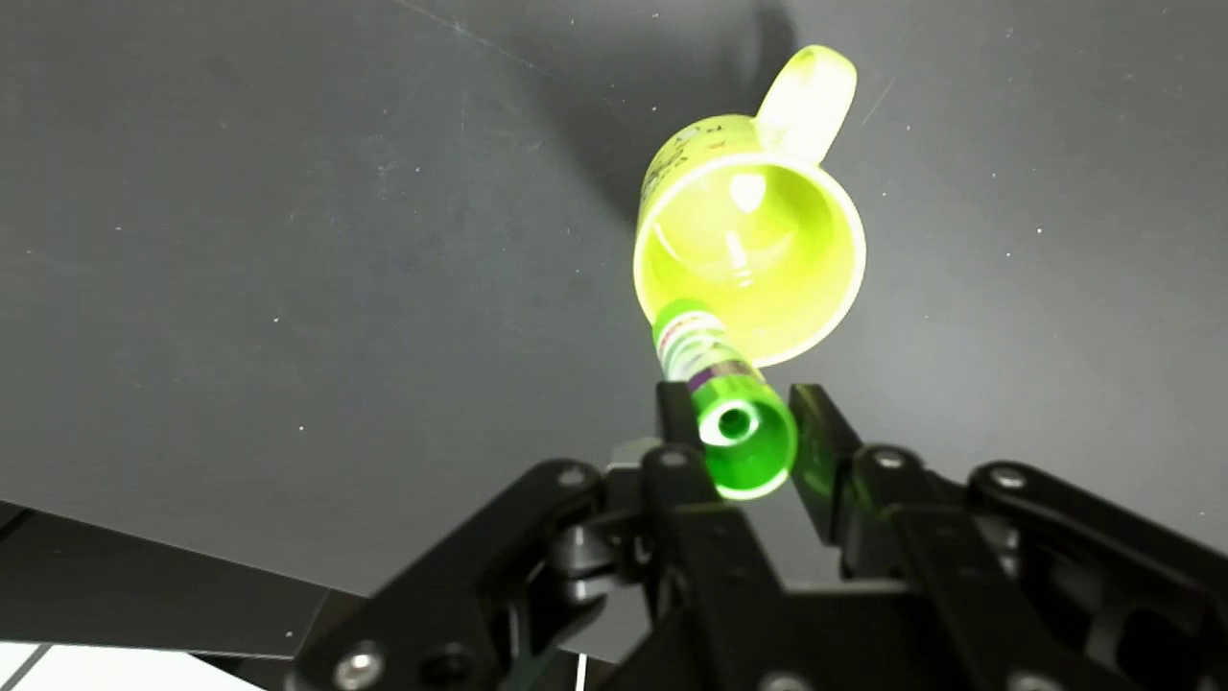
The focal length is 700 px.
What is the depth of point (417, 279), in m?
0.375
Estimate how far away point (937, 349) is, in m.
0.381
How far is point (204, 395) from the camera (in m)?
0.416
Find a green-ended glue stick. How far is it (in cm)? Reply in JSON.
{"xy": [748, 428], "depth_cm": 17.3}
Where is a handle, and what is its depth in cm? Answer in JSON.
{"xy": [808, 102], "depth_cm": 25.3}
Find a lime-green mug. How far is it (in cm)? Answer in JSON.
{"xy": [748, 228], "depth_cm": 34.3}
